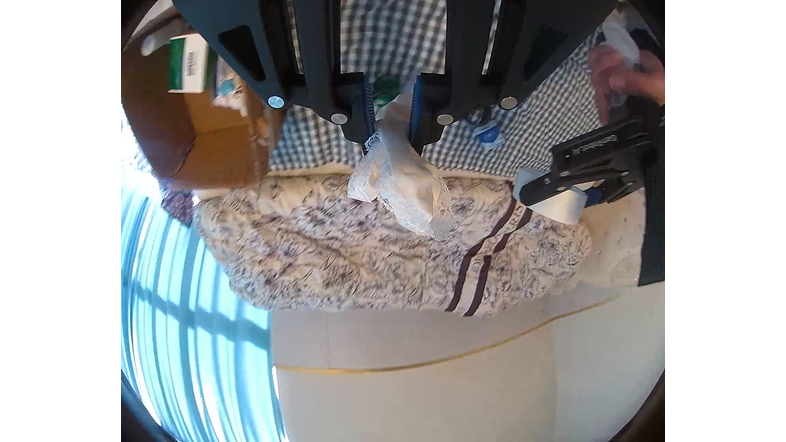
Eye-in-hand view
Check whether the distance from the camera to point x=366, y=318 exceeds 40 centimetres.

yes

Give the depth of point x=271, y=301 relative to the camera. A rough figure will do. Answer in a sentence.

I'd estimate 60 centimetres.

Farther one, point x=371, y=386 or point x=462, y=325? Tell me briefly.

Point x=462, y=325, I'd say.

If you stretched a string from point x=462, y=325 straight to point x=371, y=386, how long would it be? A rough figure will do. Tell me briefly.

Around 66 centimetres.

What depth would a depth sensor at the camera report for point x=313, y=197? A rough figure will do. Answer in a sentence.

It's 45 centimetres away.

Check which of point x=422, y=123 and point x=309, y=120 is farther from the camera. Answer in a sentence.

It would be point x=309, y=120.

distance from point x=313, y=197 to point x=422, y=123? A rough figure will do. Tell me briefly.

Close to 41 centimetres.

